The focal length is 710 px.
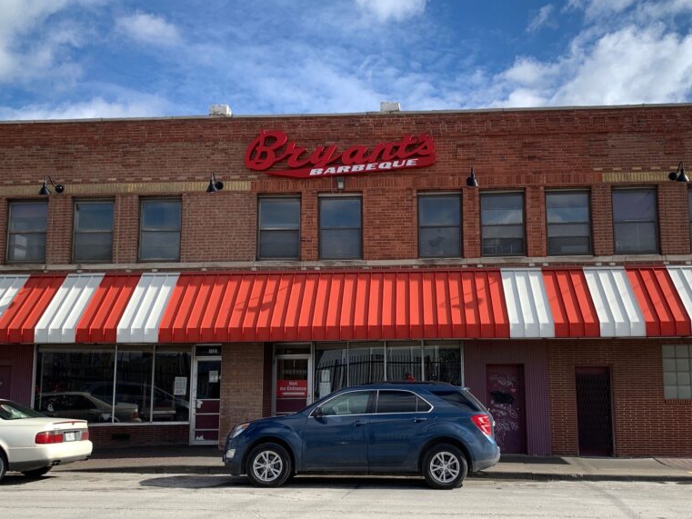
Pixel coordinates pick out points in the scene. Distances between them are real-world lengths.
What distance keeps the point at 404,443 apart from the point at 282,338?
4.54 meters

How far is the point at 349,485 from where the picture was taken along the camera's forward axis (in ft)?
36.8

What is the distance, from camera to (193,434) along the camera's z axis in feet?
53.8

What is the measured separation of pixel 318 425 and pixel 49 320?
7.39m

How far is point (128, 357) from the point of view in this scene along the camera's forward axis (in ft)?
54.4

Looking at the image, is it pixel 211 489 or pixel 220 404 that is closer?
pixel 211 489

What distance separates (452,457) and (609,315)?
527 cm

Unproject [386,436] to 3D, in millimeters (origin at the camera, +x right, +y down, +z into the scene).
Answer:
(631, 2732, 10842)

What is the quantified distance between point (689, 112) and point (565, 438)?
790 centimetres

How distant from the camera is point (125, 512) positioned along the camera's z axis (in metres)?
8.87

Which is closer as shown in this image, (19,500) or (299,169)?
(19,500)

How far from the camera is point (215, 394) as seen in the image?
16.5 metres

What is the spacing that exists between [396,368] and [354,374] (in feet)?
3.24

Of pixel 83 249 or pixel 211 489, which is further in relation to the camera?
pixel 83 249

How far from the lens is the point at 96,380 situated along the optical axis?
16671mm

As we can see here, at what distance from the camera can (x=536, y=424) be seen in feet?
48.7

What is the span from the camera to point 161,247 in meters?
17.0

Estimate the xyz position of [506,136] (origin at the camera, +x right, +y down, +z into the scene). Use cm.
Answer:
(372, -284, 1635)

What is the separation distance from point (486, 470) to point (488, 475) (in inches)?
13.6

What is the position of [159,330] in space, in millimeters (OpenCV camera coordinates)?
(-3838, 1469, 14872)

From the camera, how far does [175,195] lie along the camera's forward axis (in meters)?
17.1
